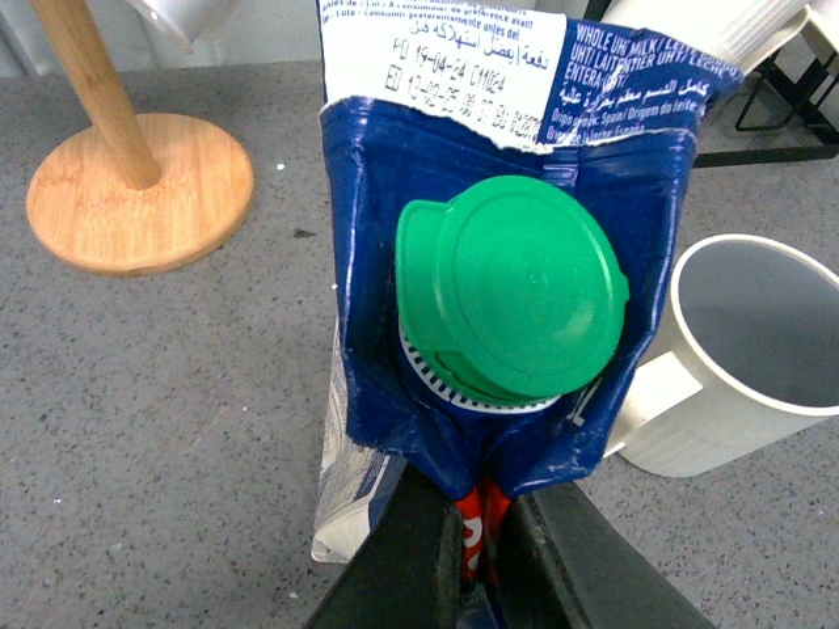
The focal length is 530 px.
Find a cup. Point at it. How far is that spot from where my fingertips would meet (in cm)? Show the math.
Where the fingertips would meet: pixel (471, 417), depth ≈ 10.2 cm
Cup: pixel (747, 311), depth ≈ 24.0 cm
Forward = object depth − fingertip depth = 24.0 − 10.2 = 13.8 cm
Right of the fingertips ≈ 14.2 cm
Down from the fingertips ≈ -2.4 cm
Straight-line distance = √(forward² + right² + down²) = √(13.8² + 14.2² + (-2.4)²) = 19.9 cm
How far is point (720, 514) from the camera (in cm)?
25.2
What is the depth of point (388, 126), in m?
0.070
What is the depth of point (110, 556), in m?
0.215
